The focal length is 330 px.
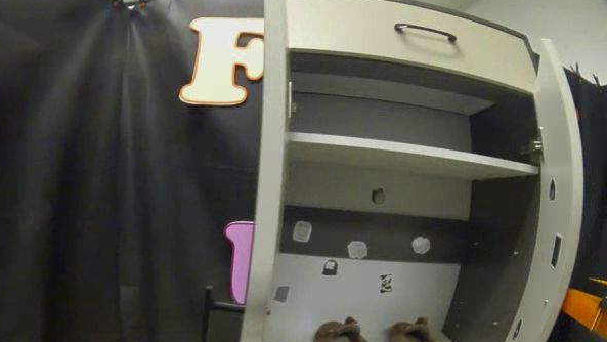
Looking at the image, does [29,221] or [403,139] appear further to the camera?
[403,139]

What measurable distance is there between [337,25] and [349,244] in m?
0.456

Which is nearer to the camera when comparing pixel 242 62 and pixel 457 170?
pixel 457 170

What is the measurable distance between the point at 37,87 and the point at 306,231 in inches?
24.22

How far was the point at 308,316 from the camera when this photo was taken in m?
0.619

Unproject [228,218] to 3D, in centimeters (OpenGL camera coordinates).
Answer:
(-17.5, -12.8, -75.2)

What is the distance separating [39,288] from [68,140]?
35.0 centimetres

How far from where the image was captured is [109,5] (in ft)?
2.256

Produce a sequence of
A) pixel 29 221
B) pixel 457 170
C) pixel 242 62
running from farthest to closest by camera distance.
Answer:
pixel 242 62 → pixel 457 170 → pixel 29 221

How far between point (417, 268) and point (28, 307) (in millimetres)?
777

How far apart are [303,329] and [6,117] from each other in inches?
29.13

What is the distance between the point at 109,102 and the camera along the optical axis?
70.6cm

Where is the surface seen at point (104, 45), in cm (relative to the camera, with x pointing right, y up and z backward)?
(-47.6, 39.5, -68.1)

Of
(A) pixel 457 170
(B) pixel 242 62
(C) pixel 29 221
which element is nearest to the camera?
(C) pixel 29 221

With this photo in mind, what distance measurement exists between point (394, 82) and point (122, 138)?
66.1 cm

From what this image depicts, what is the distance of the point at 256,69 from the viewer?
79.8cm

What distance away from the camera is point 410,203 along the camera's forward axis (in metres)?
0.664

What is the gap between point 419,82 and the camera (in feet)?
1.917

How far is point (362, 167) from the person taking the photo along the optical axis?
655mm

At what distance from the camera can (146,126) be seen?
762 millimetres

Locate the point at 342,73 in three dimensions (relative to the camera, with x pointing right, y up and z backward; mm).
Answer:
(82, 204, -588)

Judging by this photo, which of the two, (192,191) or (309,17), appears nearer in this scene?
(309,17)

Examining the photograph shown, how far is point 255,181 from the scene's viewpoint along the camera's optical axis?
0.764 meters
